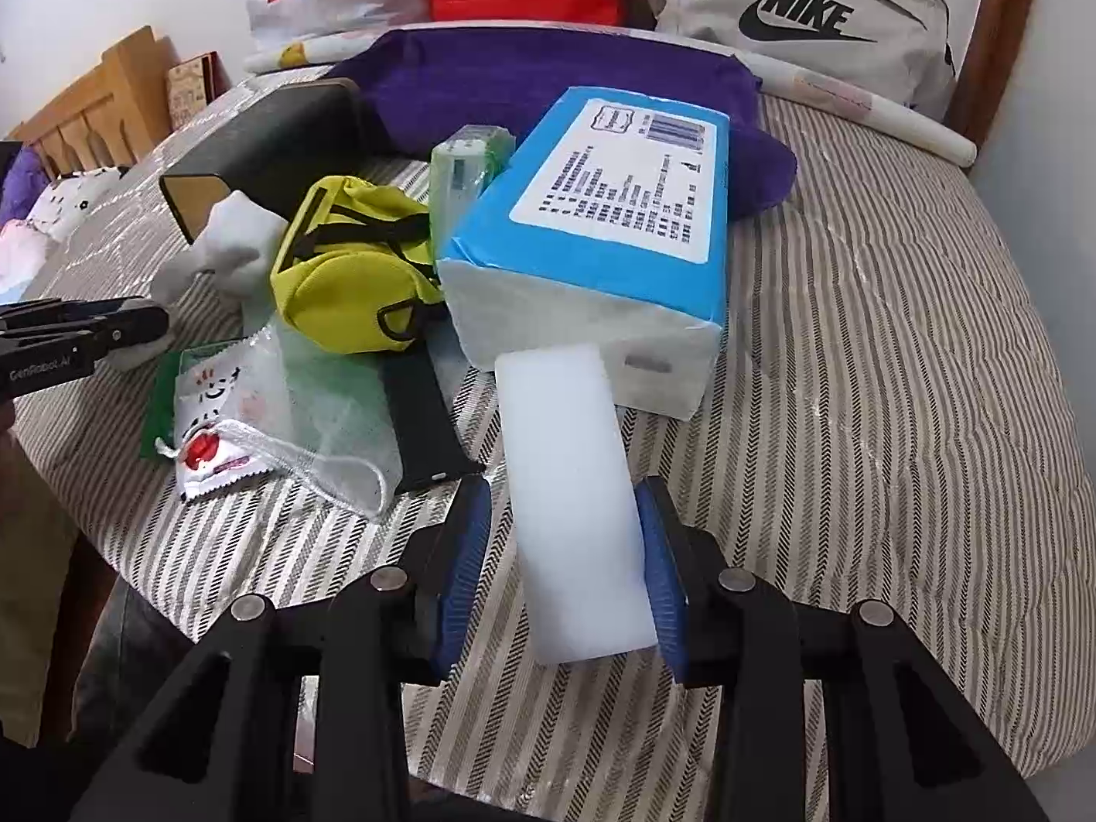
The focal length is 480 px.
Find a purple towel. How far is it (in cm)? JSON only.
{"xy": [538, 80], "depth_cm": 35.6}
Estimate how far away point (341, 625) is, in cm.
6.3
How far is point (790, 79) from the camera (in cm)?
35.6
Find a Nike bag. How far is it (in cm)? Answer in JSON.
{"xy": [800, 11], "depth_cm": 32.7}
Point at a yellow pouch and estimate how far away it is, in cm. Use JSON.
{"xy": [352, 273], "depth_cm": 15.3}
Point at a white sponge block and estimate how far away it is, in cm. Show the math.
Location: (575, 505)
Endpoints: (513, 513), (633, 492)
Size in pixels = sqrt((633 - 513)**2 + (513 - 492)**2) = 122 px
Physical size ~ 2.9 cm
Distance from the camera = focal length * physical size / size in pixels = 480 * 2.9 / 122 = 11.4 cm
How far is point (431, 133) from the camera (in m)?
0.27
